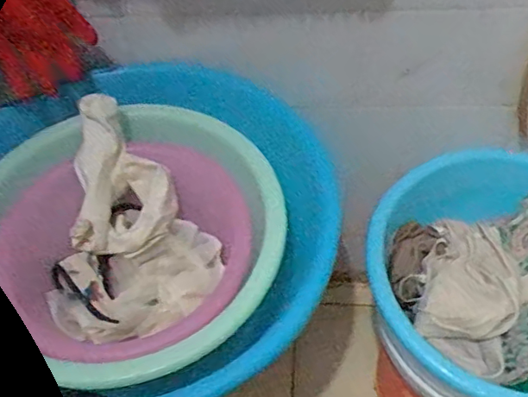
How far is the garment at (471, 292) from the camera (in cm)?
64.1
